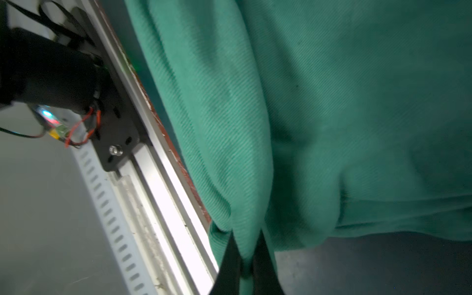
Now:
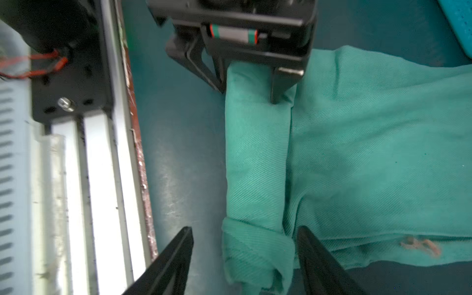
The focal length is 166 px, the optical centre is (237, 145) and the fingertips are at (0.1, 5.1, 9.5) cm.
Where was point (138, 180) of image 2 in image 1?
[191, 191]
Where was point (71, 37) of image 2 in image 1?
[91, 91]
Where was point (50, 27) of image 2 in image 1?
[76, 90]
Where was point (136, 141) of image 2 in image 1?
[177, 160]
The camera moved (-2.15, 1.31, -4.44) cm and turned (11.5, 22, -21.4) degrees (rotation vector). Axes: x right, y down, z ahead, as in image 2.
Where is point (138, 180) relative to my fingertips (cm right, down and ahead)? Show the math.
In image 1: (191, 191)
Lens distortion: small
With the camera's turn undone = (191, 191) rotated by (-11.5, -22, 21.4) degrees = (76, 204)
Shift in x = 76 - 138 = -62 px
Pixels from centre = 76 - 237 = -161 px
Depth = (focal length * move right - pixels from centre * move ahead) / shift = (166 * (-2.15) - (-161) * (-4.44)) / (-62) = (-356.9 - 714.84) / (-62) = -1071.74 / (-62) = 17.3 cm
Right of the camera ≈ -10.3 cm
Down from the camera ≈ 3.4 cm
From the fingertips = (right, down, depth) - fingertips = (-10.3, 3.4, 17.3) - (0.1, 5.1, 9.5) = (-10.4, -1.7, 7.8) cm
Would closing now pinch that exact spot? no
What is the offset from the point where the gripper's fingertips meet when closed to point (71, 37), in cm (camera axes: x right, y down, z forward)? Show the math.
In image 1: (91, 91)
Lens distortion: small
With the camera's turn undone = (91, 91) rotated by (-11.5, -22, 21.4) degrees = (-11, 23)
Shift in x = -11 - 71 = -82 px
Pixels from centre = -11 - 237 = -248 px
Depth = (focal length * move right - pixels from centre * move ahead) / shift = (166 * (-2.15) - (-248) * (-4.44)) / (-82) = (-356.9 - 1101.12) / (-82) = -1458.02 / (-82) = 17.8 cm
Right of the camera ≈ -18.0 cm
Down from the camera ≈ -10.8 cm
From the fingertips = (right, down, depth) - fingertips = (-18.0, -10.8, 17.8) - (0.1, 5.1, 9.5) = (-18.1, -15.9, 8.3) cm
Would closing now pinch that exact spot? no
